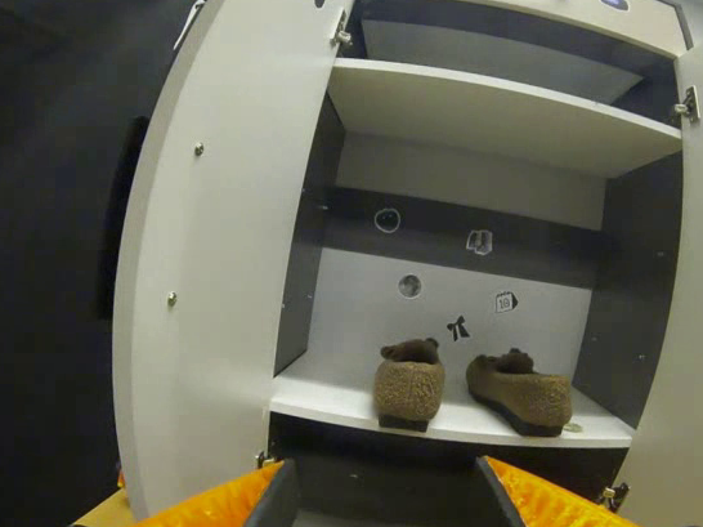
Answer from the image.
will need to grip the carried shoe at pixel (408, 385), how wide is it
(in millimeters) Something like 74 mm.
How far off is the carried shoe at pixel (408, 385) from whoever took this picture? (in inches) I'd say 16.3 in.
